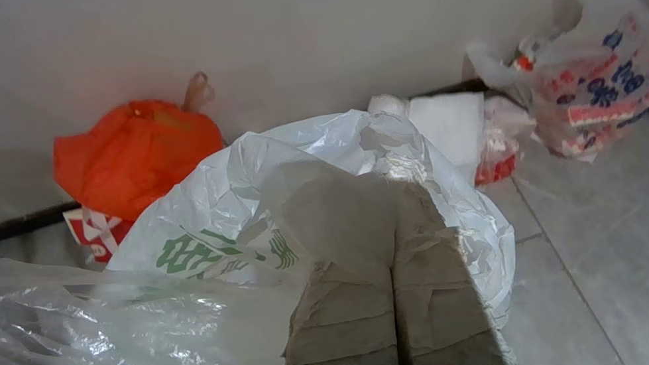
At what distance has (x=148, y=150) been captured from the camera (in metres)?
0.644

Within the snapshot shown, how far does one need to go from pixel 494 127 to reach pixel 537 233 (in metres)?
0.222

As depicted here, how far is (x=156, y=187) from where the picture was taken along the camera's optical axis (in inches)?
24.77

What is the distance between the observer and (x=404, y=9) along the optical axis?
74.9cm

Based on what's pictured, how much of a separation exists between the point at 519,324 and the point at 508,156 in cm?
31.1

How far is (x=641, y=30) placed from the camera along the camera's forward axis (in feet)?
2.446

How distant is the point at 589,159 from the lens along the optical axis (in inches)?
34.62

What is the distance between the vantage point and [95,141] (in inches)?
25.35

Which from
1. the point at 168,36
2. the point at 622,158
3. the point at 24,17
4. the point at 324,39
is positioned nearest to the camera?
the point at 24,17

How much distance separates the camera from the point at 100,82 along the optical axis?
0.697 metres

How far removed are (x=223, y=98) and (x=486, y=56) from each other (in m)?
0.534

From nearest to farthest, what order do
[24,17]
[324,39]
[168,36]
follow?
[24,17], [168,36], [324,39]

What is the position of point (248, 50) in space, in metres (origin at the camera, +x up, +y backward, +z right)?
(0.220, -0.728, -0.128)

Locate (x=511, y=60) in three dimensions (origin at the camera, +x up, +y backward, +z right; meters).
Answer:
(0.275, -0.953, 0.420)

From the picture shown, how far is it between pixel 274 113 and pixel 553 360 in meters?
0.677

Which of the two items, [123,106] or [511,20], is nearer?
[123,106]

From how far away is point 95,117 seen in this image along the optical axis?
0.751 metres

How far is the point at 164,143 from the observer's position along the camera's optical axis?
660 millimetres

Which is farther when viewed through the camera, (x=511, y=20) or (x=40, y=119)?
(x=511, y=20)

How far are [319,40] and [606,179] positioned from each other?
2.117ft

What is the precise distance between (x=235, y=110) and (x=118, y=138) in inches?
9.50

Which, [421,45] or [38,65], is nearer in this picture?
[38,65]

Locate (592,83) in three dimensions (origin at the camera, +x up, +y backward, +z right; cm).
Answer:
(17.9, -76.2, 48.7)
